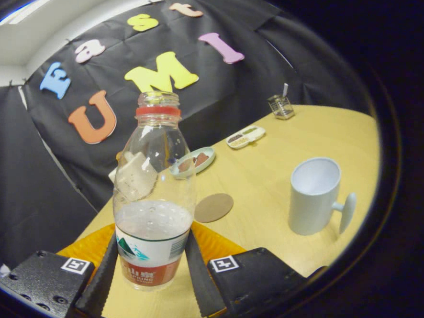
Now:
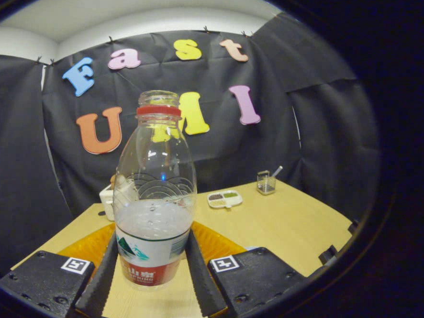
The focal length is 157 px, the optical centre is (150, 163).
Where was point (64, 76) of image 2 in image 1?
[41, 86]
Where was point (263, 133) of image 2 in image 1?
[254, 68]
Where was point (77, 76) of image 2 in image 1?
[53, 81]
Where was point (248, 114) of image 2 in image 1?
[229, 54]
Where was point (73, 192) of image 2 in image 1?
[92, 190]
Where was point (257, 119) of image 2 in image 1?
[240, 56]
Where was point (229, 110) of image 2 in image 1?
[209, 55]
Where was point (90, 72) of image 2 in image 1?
[63, 73]
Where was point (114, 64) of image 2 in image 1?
[81, 57]
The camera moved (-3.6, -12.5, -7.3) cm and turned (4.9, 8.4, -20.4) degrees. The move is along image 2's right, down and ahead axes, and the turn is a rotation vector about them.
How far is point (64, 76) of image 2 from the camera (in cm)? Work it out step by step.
Match in image 1: (41, 86)
Lens distortion: too large to triangulate
Estimated depth ≈ 92.1 cm
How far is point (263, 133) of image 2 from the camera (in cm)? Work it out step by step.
Match in image 1: (254, 68)
Lens distortion: too large to triangulate
Estimated depth ≈ 81.7 cm
